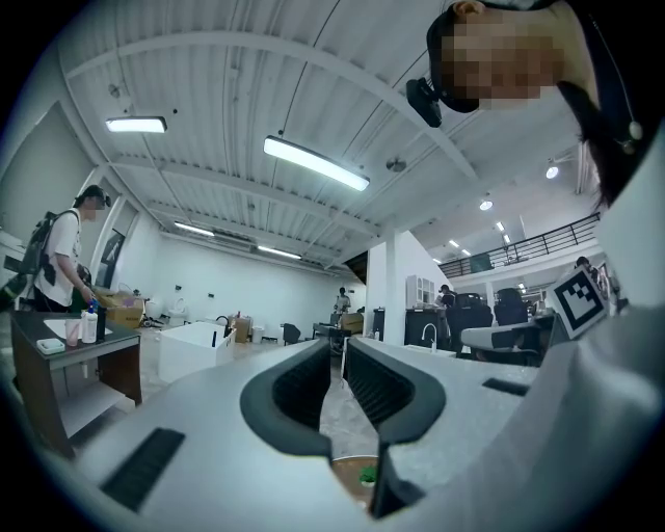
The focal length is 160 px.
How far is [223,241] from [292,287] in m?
2.316

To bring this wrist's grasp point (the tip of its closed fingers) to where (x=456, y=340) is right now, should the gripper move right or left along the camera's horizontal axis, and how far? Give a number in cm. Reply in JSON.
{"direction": "right", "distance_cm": 132.5}

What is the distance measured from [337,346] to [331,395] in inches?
51.31

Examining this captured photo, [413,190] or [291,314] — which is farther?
[291,314]

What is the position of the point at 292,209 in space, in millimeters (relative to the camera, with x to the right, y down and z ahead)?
(-737, -957, 2675)

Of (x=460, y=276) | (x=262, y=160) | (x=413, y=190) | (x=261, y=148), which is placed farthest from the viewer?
(x=460, y=276)

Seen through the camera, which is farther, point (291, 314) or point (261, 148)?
point (291, 314)

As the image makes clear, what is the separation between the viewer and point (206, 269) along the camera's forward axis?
3682mm

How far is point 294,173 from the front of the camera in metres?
1.881

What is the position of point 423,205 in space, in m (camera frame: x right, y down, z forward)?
(1.300, -0.832, 2.010)

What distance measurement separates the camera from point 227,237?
3.567m

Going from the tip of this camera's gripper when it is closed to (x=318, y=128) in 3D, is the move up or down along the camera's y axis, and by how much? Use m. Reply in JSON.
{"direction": "up", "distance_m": 1.395}

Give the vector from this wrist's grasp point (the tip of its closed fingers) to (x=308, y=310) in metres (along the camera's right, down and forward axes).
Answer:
(-0.773, 1.378, 4.426)

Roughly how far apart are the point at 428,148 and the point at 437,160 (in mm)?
212

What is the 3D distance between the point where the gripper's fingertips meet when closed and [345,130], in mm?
1799

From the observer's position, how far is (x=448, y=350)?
4.569ft

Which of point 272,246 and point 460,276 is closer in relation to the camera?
point 272,246

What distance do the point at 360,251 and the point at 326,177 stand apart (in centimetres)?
196.4

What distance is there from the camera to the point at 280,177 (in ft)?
6.430

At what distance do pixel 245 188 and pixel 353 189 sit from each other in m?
1.560

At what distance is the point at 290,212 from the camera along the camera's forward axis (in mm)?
2767

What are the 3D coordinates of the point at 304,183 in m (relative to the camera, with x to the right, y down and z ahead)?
(-0.407, -1.127, 2.063)

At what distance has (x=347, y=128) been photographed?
1.250 meters

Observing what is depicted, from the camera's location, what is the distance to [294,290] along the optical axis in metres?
4.524

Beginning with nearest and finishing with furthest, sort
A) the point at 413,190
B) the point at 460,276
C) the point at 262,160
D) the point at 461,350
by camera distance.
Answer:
1. the point at 461,350
2. the point at 262,160
3. the point at 413,190
4. the point at 460,276

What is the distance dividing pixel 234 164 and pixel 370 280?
3.049 m

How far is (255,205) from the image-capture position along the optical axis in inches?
102.47
